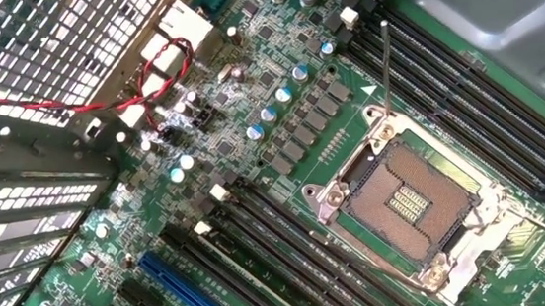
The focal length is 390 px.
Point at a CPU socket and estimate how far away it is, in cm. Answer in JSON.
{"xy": [410, 199], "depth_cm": 21.8}
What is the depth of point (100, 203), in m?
0.230
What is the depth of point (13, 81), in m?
0.143
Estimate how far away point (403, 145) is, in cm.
21.5
